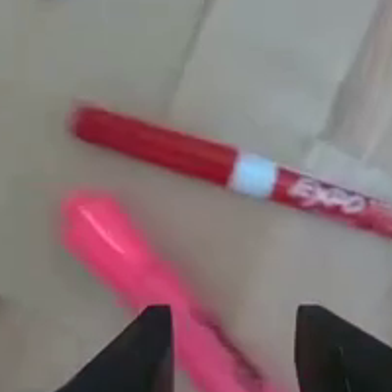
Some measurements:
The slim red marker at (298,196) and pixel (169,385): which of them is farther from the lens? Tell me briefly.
I'd go with the slim red marker at (298,196).
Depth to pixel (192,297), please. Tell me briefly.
It's about 7.3 inches away.
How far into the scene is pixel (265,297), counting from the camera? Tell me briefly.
Approximately 7.5 inches.
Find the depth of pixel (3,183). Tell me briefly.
It's 7.2 inches away.
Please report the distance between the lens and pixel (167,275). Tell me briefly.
Somewhere near 7.1 inches.
